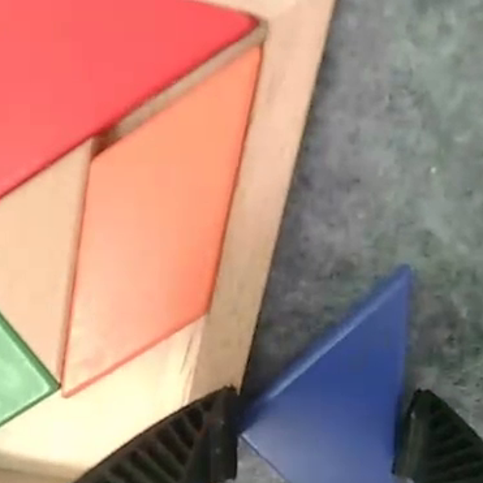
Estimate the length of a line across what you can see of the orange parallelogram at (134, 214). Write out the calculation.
Physical size ~ 2.6 cm
Endpoints: (85, 205), (224, 233)
Size in pixels = sqrt((224 - 85)**2 + (233 - 205)**2) = 142 px
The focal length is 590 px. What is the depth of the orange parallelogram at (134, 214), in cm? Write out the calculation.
Distance from the camera = focal length * physical size / size in pixels = 590 * 2.6 / 142 = 10.8 cm
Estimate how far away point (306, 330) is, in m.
0.12
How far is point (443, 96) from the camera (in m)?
0.10
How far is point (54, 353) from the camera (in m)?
0.12
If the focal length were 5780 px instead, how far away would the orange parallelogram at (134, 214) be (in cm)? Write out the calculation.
Distance from the camera = focal length * physical size / size in pixels = 5780 * 2.6 / 142 = 105.8 cm
